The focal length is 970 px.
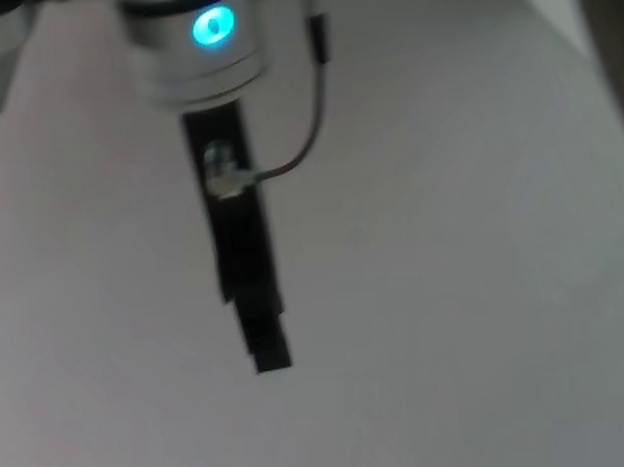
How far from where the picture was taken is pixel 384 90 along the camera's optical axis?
0.70 metres

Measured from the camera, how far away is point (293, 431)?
60.1 cm

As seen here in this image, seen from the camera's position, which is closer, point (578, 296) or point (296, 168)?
point (578, 296)

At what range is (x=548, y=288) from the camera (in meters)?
0.58

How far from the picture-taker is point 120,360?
0.68m

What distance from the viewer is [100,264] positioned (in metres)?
0.73

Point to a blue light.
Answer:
(210, 26)

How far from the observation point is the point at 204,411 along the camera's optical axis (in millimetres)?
633

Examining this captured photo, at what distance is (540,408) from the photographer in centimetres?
55.0

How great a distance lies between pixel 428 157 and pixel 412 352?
13.8 cm

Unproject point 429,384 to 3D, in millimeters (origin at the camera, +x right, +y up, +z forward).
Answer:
(68, -88, 581)

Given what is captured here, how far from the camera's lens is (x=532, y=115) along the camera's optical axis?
25.23 inches

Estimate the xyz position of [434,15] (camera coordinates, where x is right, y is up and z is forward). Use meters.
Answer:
(0.088, 0.158, 0.712)

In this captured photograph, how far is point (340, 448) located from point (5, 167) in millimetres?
409

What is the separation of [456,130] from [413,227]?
7.5cm

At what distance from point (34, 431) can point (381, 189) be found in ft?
0.97
